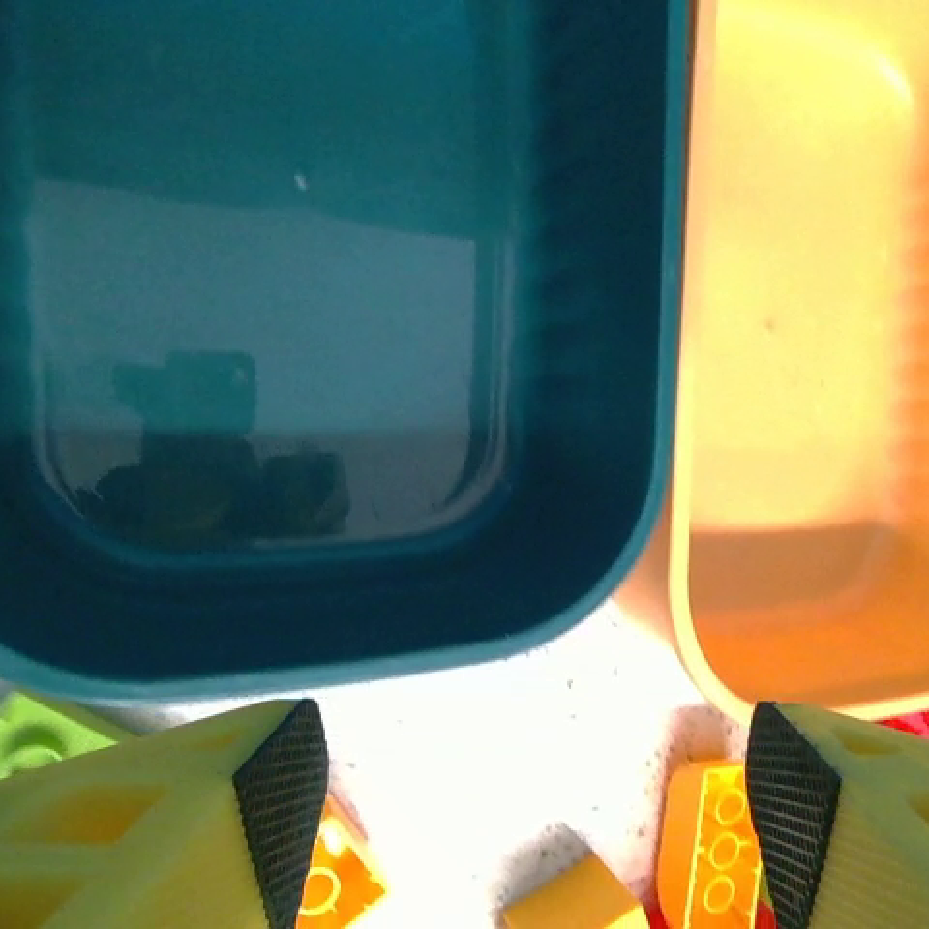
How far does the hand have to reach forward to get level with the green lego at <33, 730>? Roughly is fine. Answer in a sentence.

In the gripper's forward direction, the gap from the tips to the green lego at <33, 730> measures 7 cm.

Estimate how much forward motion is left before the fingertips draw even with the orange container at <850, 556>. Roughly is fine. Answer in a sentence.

The gripper's remaining advance to be level with the orange container at <850, 556> is 19 cm.

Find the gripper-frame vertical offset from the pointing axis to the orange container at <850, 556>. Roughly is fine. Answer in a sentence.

For the arm to point straight at the orange container at <850, 556>, its up/down shift in the gripper's own frame is 10 cm down.

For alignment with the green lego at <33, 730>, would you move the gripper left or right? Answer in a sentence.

Relative to my fingers, the green lego at <33, 730> is on my left.

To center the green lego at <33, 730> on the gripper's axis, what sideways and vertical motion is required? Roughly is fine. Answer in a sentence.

The sideways and vertical offset from the gripper's axis to the green lego at <33, 730> is 13 cm left and 7 cm down.

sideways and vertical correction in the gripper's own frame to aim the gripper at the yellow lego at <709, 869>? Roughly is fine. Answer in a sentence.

To center the yellow lego at <709, 869> on the tool axis, the gripper moves 6 cm right and 17 cm down.

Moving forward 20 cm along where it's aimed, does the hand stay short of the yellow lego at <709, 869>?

No

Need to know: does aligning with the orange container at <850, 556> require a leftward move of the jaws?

No

